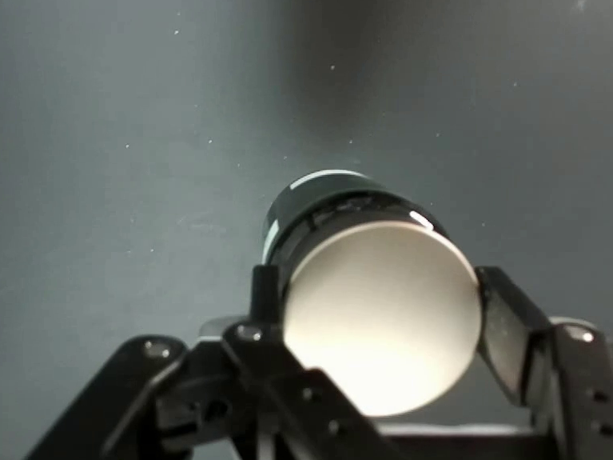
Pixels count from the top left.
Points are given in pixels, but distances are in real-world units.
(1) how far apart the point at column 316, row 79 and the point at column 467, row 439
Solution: My estimate is 38.9cm.
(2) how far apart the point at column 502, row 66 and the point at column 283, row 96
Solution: My estimate is 17.2cm.
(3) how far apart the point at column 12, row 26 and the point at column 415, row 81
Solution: My estimate is 30.5cm.
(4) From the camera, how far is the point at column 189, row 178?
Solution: Around 46.9cm.
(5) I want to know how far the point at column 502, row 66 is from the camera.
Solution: I'd estimate 46.6cm.
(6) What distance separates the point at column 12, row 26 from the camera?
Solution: About 42.2cm from the camera.
